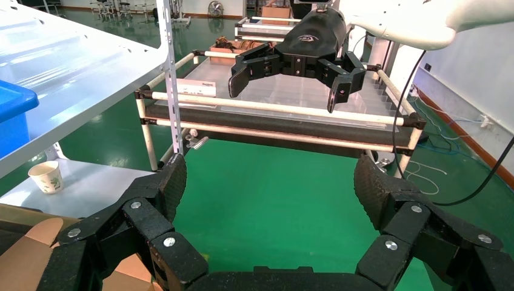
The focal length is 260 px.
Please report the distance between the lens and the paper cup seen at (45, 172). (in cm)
76.6 centimetres
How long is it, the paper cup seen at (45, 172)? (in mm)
94 millimetres
